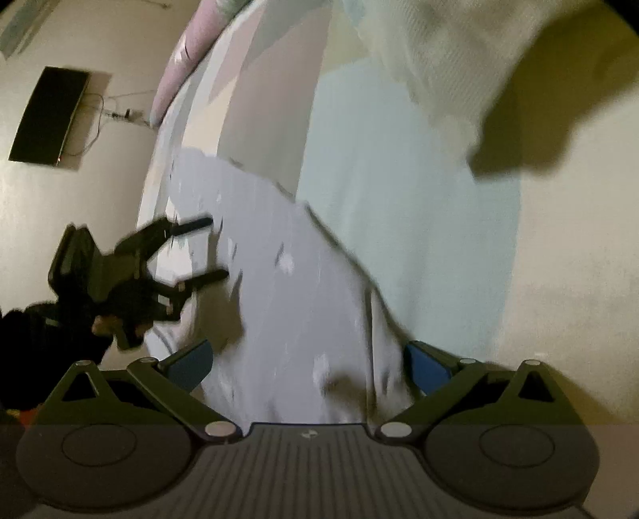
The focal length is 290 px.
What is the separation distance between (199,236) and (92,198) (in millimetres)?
1744

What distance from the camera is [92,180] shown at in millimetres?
1500

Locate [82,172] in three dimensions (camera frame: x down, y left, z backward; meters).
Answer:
(-0.665, 1.503, -1.443)

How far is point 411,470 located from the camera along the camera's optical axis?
4.3 centimetres

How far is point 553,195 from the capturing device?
0.09 meters

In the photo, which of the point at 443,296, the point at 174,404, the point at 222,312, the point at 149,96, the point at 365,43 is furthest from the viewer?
the point at 149,96

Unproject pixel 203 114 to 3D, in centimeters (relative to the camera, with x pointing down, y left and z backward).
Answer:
(-33.8, 22.6, -53.7)

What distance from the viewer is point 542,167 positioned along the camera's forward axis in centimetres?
9.0

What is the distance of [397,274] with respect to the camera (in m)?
0.15

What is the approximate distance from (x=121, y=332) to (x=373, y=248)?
324 mm

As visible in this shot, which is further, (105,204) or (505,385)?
(105,204)

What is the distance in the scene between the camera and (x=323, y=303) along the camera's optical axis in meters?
0.19

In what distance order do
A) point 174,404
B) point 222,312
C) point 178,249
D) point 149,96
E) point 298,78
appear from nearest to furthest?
point 174,404 < point 298,78 < point 222,312 < point 178,249 < point 149,96

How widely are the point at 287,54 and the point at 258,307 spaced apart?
288 millimetres

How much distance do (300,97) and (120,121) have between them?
199.2 cm

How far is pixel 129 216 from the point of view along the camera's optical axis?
1.71 m

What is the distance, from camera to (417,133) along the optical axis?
0.14m

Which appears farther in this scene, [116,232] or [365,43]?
[116,232]

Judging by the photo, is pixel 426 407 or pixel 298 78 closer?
pixel 426 407

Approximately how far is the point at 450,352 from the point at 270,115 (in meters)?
0.28

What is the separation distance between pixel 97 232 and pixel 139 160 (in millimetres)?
565

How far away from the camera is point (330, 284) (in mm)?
187

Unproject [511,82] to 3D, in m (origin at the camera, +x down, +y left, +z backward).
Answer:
(-0.092, -0.098, -0.095)
